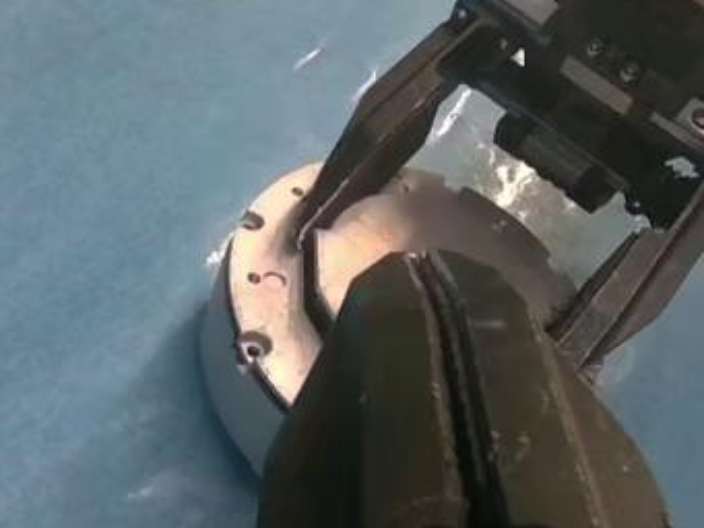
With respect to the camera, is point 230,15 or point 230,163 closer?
point 230,163

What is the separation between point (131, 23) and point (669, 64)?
0.197 metres

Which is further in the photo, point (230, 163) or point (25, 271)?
point (230, 163)

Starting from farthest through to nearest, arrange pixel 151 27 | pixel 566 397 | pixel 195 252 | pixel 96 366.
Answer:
1. pixel 151 27
2. pixel 195 252
3. pixel 96 366
4. pixel 566 397

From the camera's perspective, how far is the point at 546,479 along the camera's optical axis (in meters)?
0.063

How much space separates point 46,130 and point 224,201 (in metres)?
0.059

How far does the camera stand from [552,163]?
0.707 feet

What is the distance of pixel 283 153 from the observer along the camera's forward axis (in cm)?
27.6

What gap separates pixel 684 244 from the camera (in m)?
0.182

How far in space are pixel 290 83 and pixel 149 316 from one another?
0.401 feet

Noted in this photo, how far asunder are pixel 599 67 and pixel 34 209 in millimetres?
155

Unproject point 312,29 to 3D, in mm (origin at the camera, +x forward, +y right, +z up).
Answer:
(330, -16, 97)

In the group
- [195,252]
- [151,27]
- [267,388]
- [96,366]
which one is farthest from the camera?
[151,27]

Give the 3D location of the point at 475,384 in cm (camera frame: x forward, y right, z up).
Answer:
(7.0, 1.0, -1.0)

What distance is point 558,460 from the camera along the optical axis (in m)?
0.064

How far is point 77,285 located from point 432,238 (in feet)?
0.309

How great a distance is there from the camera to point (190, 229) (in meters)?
0.241

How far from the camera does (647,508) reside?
0.210ft

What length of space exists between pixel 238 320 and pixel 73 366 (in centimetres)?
5.2

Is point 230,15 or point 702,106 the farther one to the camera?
point 230,15

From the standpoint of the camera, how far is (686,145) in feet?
0.605

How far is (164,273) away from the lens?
22.7 centimetres

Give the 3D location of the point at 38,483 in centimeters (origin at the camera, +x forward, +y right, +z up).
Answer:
(18.1, -6.9, -4.9)
